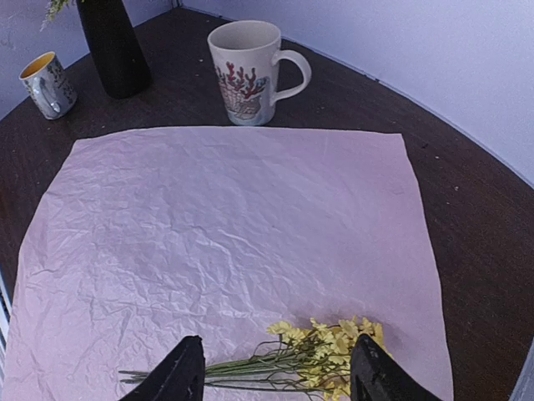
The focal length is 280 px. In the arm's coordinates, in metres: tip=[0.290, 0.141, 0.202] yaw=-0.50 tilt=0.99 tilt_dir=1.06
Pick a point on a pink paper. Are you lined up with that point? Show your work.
Pink paper: pixel (212, 233)
Going straight down, the gripper lands at: (275, 357)
Gap right in the picture ~ -0.071 m
Gap up in the picture ~ 0.139 m
Picture right, in the arm's axes = (cos(yaw), sin(yaw)) = (cos(-0.50), sin(-0.50)) = (0.878, -0.479)
Picture up, in the arm's axes = (-sin(yaw), cos(yaw)) = (0.479, 0.878)
Move = gap right * picture right + gap up * picture up = -0.071 * (0.878, -0.479) + 0.139 * (0.479, 0.878) = (0.004, 0.156) m
Goal = tip + move = (0.290, 0.141) + (0.004, 0.156) = (0.294, 0.297) m
Distance to move = sqrt(0.004**2 + 0.156**2) = 0.156 m
Lined up (within 0.02 m)? 0.156 >= 0.02, so no
